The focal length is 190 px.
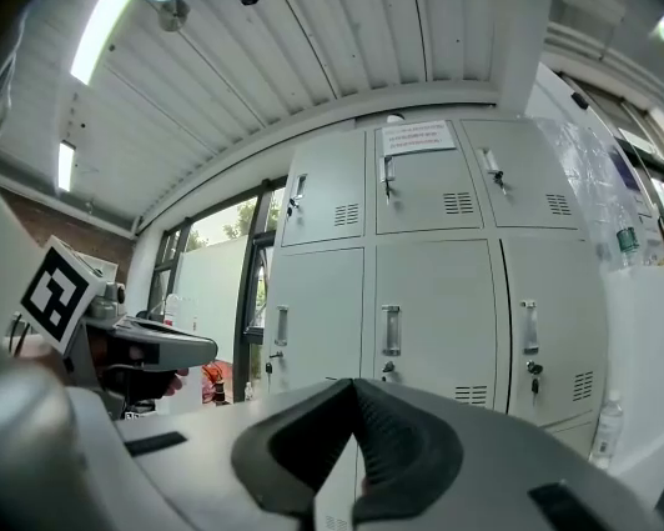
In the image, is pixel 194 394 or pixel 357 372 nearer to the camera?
pixel 357 372

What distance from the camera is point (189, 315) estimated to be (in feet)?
3.96

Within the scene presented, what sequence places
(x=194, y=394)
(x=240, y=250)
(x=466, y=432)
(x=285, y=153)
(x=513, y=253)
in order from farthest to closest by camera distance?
(x=240, y=250) → (x=285, y=153) → (x=194, y=394) → (x=513, y=253) → (x=466, y=432)

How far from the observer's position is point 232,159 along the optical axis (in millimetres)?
1714

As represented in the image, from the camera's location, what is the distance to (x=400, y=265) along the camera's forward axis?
0.40m

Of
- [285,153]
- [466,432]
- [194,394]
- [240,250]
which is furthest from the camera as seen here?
[240,250]

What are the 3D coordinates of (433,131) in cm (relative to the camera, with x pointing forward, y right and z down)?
(48.0, 30.4, -43.0)

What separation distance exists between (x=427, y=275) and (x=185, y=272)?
2.85 metres

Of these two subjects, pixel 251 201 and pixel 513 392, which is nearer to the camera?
pixel 513 392

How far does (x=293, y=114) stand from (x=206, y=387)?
98.00 inches

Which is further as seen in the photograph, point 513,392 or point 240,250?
point 240,250

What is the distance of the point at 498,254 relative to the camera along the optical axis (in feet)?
1.03

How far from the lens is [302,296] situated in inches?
19.04

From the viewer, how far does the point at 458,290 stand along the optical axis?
1.092ft

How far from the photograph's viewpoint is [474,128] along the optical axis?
0.43 metres

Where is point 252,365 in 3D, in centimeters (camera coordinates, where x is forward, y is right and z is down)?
(142.8, -69.0, 82.5)

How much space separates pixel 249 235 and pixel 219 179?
2.758ft

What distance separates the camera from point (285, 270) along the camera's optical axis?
0.53 meters

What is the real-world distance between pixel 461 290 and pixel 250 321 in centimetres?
155.9

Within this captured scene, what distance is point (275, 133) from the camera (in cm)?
147.0

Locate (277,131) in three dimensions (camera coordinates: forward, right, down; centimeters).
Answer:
(146.1, -48.8, -115.2)

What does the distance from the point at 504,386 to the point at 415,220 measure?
0.42 m

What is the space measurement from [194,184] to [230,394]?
7.572 ft
